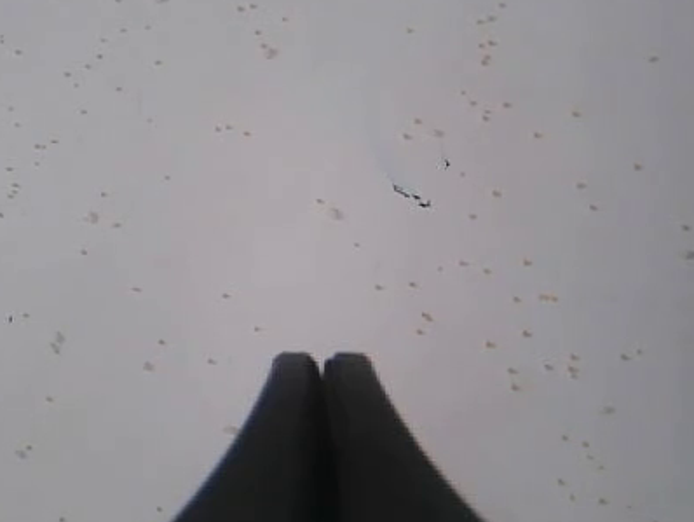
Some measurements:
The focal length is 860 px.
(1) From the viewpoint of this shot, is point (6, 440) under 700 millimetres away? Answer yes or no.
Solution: Yes
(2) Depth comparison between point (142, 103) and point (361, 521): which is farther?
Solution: Point (142, 103)
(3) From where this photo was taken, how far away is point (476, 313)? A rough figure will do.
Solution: 289 millimetres
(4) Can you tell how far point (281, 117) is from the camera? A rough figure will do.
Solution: 309 millimetres
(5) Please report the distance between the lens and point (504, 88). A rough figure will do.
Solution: 288 millimetres
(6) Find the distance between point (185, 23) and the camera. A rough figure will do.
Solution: 320 millimetres
